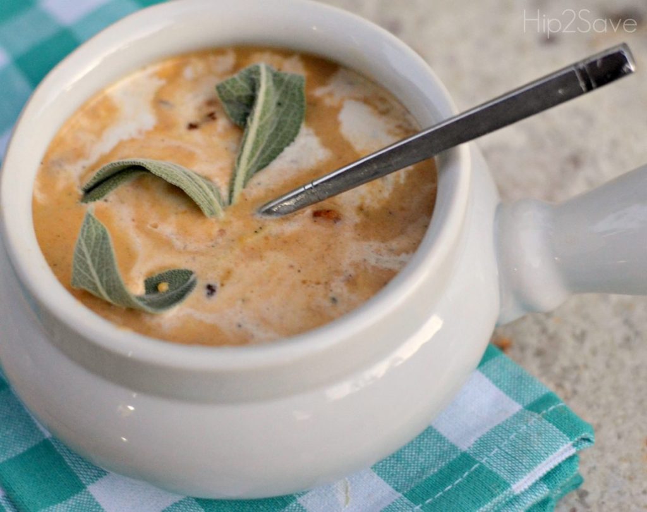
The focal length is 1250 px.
distance from camera to the sage leaf located at [158, 169]	32.7 cm.
point [503, 245] depth	33.6 cm.
d(point [503, 245], the sage leaf located at [158, 169])	9.4 cm.
measured depth of the metal spoon located at [465, 127]	31.7 cm.
lens-to-point [65, 106] distance	34.9 cm.
point [599, 266] distance from viewpoint	32.9 cm.
point [95, 135] camera distance	35.5 cm.
